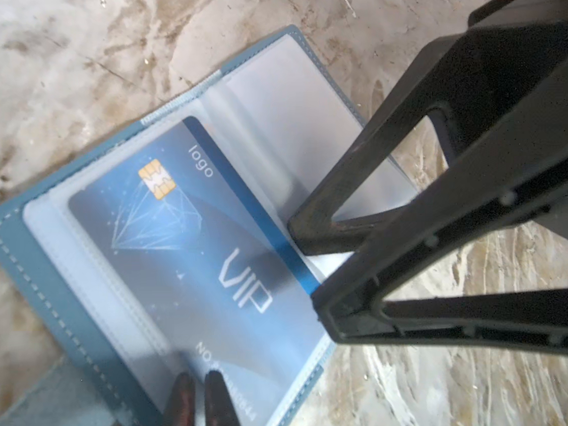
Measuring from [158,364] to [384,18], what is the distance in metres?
0.224

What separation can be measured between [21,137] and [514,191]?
0.403 ft

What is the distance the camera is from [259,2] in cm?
16.7

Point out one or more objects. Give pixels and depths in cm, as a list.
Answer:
- open card holder (12,238): 7.8 cm

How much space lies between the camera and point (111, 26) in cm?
11.6

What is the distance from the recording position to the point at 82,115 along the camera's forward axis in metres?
0.101

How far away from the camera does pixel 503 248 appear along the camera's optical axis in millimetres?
229

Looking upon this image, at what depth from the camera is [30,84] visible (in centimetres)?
9.3

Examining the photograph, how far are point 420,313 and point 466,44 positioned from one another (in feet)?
0.255

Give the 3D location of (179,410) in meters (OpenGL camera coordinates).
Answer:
(-0.024, -0.042, -0.077)

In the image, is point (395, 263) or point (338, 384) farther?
point (338, 384)

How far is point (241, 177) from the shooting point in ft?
0.415

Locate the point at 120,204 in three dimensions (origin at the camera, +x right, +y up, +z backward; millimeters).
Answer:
(-49, 2, -94)

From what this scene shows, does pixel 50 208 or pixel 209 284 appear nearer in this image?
pixel 50 208

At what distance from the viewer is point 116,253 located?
91 millimetres

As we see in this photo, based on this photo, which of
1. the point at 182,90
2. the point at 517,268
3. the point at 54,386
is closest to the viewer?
the point at 54,386

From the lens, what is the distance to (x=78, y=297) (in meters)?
0.083

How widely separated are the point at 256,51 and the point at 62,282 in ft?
0.398
